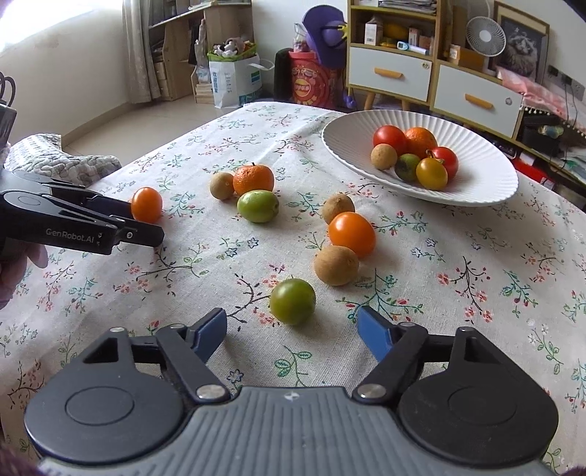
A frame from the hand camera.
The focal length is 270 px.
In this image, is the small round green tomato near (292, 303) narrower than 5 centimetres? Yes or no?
Yes.

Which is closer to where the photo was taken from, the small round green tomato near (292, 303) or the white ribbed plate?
The small round green tomato.

